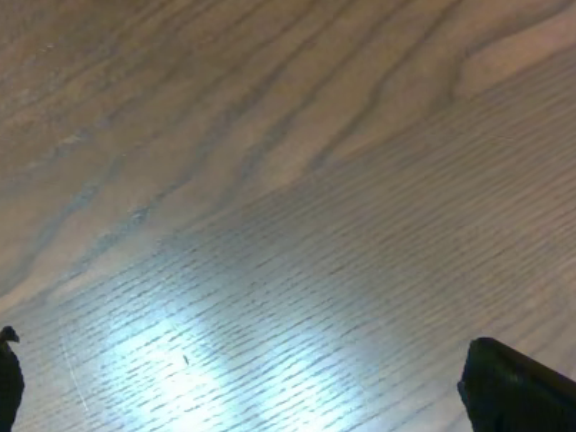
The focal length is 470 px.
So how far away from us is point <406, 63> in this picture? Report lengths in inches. It's roughly 8.7 inches from the lens.
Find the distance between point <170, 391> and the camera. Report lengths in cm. About 24.4 centimetres.
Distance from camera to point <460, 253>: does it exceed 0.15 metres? yes
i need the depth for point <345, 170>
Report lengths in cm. Somewhere near 22.8 centimetres.
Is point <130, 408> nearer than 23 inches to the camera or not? yes
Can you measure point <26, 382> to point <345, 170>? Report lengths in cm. Roughly 19.7 centimetres in a straight line.
